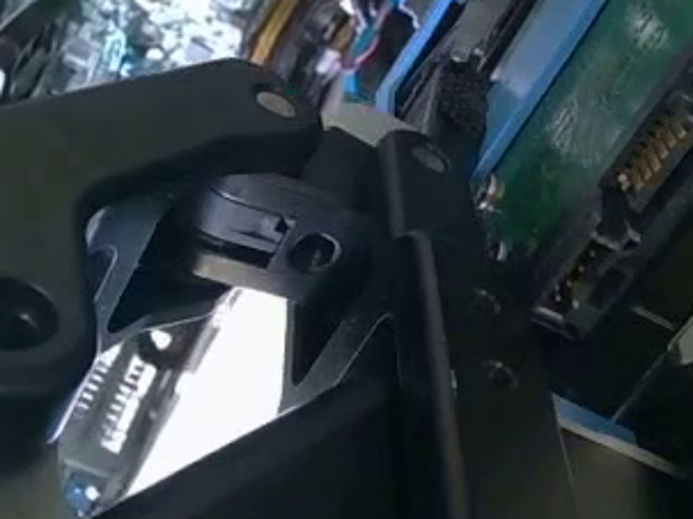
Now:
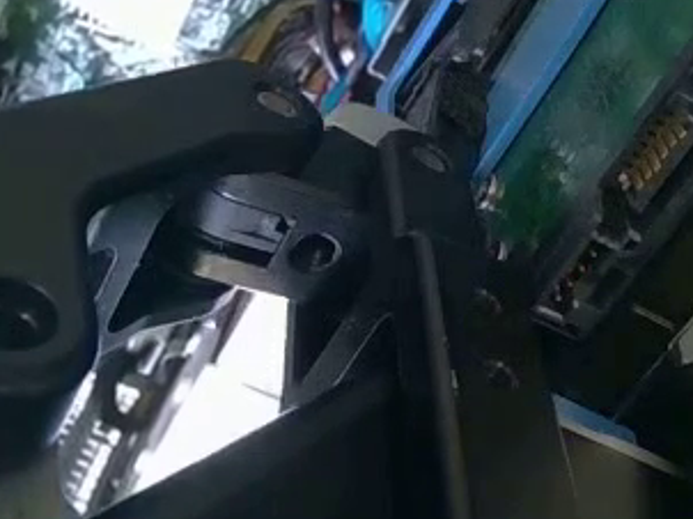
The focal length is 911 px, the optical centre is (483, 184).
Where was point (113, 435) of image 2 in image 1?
[148, 373]
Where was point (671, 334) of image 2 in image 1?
on the gripper
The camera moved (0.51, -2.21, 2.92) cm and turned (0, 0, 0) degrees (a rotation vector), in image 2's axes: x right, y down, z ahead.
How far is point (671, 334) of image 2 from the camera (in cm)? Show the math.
In image 1: it moves with the camera, so can't triangulate
Depth ≈ 10.7 cm
